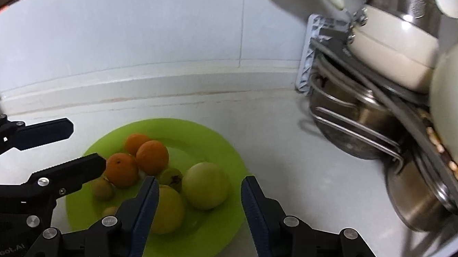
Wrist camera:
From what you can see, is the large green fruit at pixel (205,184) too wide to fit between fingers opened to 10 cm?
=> Nope
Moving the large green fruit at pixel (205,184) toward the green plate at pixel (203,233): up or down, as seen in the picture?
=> Down
